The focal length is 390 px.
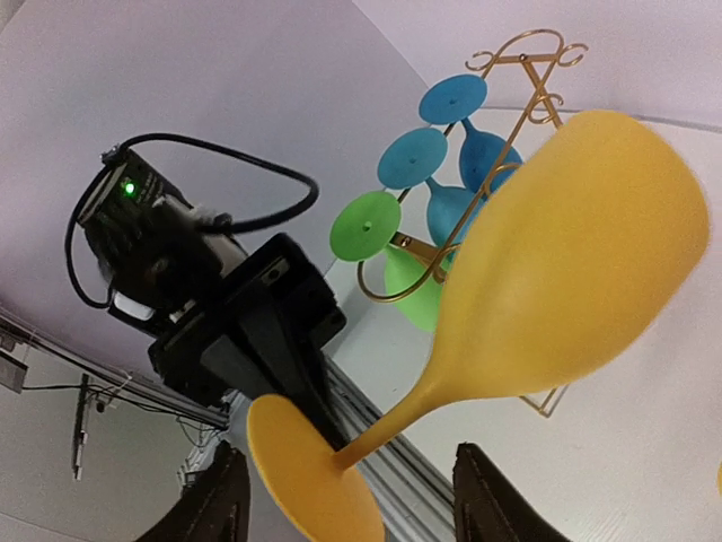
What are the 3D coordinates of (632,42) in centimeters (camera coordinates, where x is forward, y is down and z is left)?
(43.8, -37.1, -45.1)

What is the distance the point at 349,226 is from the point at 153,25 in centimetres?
66.5

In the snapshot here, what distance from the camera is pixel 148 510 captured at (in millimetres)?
999

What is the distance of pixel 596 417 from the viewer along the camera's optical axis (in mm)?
408

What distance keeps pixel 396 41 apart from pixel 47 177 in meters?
0.866

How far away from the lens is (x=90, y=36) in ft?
1.822

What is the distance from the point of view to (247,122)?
30.75 inches

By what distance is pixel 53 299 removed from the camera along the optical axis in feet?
2.194

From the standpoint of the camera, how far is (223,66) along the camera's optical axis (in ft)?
2.347

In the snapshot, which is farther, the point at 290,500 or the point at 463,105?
the point at 463,105

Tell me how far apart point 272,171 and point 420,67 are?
47.8cm

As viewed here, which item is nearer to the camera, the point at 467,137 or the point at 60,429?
the point at 467,137

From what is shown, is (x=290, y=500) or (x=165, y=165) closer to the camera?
(x=290, y=500)

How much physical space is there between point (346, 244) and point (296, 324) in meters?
0.157

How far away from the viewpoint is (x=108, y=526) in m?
0.944

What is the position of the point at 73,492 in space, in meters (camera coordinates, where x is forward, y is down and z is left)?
(0.863, 0.697, 0.882)

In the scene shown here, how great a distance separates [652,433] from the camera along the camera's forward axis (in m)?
0.344
